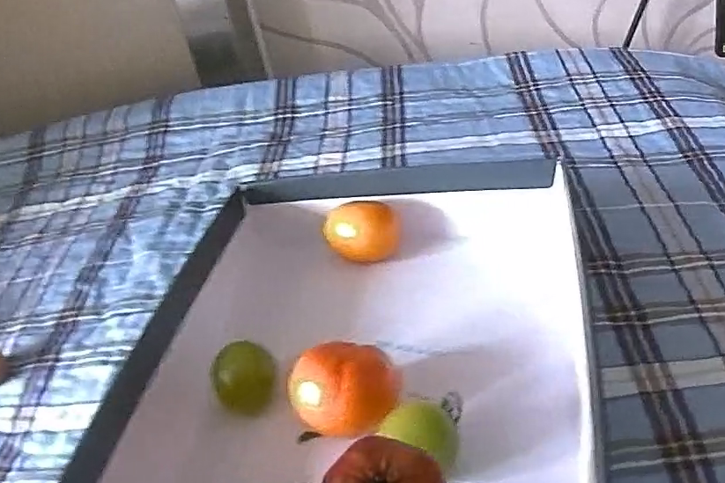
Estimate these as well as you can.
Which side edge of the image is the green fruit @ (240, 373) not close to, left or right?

right

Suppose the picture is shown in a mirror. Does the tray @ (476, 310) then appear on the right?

no

